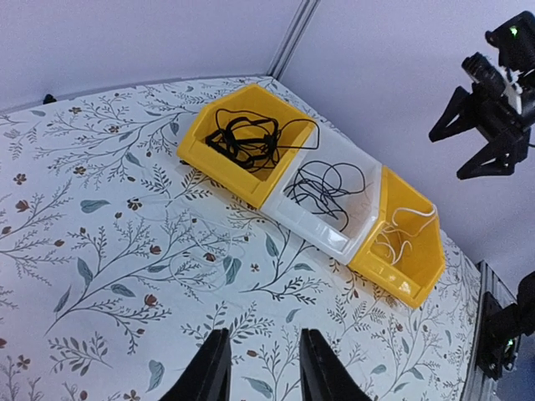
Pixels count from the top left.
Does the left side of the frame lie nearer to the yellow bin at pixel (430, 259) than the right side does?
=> no
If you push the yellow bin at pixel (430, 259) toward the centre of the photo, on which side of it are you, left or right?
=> right
